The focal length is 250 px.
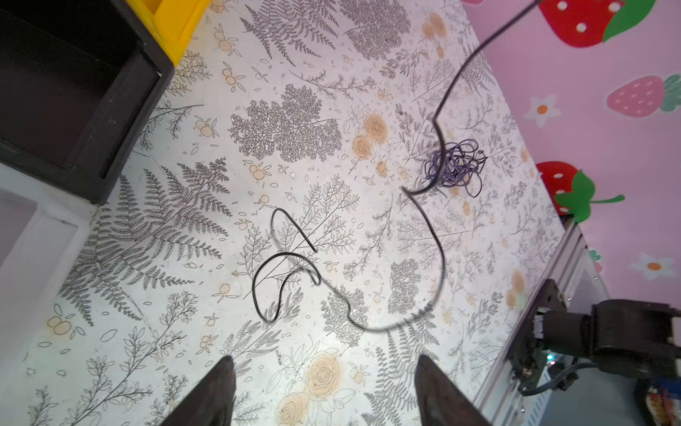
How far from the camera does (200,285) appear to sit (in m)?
0.209

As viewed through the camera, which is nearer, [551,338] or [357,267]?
[357,267]

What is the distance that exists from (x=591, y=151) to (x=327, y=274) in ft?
2.052

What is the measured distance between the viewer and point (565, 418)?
1.442 ft

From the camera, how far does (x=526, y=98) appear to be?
592 millimetres

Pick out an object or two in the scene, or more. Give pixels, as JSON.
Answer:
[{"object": "black cable", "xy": [442, 266]}]

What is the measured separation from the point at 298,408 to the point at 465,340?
0.833 feet

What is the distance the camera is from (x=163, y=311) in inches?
7.54

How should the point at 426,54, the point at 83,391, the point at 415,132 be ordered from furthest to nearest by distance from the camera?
1. the point at 426,54
2. the point at 415,132
3. the point at 83,391

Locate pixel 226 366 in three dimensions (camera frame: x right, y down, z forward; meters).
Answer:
(-0.040, 0.050, 0.083)

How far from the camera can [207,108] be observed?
0.794 feet

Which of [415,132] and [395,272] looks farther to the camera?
[415,132]

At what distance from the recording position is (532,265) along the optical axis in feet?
1.615

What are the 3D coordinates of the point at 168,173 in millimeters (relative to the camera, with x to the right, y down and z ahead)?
(-151, -32, 214)

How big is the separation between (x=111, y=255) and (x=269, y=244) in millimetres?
123

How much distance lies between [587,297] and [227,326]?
2.409 feet

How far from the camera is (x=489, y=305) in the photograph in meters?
0.403

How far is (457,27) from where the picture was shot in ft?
1.705
